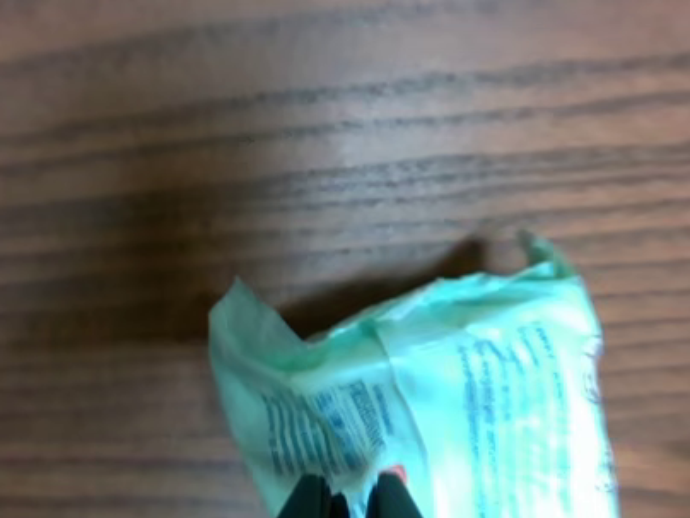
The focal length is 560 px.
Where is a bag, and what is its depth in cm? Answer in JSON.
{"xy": [439, 394], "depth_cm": 10.3}
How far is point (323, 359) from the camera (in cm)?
10.4
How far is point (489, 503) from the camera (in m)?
0.112
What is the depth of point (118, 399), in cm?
12.4
